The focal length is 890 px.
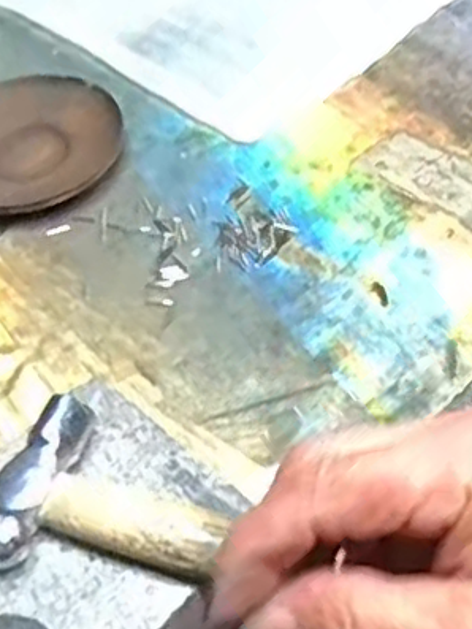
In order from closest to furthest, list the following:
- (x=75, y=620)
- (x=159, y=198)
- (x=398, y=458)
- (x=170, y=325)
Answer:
(x=398, y=458), (x=75, y=620), (x=170, y=325), (x=159, y=198)

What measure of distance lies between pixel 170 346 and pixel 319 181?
0.136 metres

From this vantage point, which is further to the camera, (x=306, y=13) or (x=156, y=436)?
(x=306, y=13)

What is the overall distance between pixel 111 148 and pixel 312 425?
22.5cm

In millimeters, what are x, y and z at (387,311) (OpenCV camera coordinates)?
(76, -2, 442)

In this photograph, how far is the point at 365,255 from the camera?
46.6cm

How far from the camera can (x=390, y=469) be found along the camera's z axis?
201 millimetres

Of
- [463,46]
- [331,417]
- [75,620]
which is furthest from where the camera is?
[463,46]

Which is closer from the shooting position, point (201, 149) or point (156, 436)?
point (156, 436)

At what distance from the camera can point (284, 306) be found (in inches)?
17.74

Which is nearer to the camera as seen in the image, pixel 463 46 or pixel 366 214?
pixel 366 214

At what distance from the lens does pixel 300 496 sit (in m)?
0.205

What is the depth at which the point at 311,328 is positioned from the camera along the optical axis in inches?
17.34

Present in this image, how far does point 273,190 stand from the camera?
0.504m

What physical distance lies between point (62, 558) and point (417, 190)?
288 millimetres

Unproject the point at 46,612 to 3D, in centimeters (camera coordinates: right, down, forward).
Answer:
(-6.1, 9.7, 29.9)

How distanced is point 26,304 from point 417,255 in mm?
202

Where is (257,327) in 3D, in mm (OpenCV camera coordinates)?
(11, 6, 444)

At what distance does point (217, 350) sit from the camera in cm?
43.8

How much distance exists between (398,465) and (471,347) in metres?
0.235

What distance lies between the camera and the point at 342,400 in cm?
41.0

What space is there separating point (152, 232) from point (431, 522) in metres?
0.322

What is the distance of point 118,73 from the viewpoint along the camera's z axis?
1.925 ft
